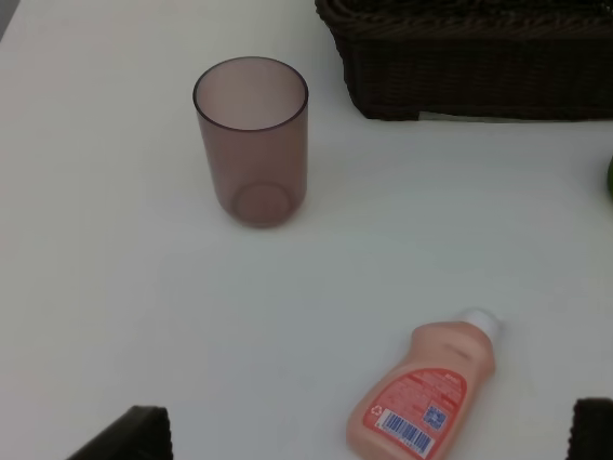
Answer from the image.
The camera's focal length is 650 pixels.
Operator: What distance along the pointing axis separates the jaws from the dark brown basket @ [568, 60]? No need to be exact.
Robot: 389 millimeters
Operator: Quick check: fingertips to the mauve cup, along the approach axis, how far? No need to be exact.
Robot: 343 millimeters
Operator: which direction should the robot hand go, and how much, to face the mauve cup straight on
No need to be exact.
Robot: 68 millimeters to the left / 5 millimeters up
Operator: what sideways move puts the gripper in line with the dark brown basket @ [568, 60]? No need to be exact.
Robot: 154 millimeters to the right
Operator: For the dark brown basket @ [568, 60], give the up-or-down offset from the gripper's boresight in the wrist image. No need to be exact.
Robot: 24 millimeters up
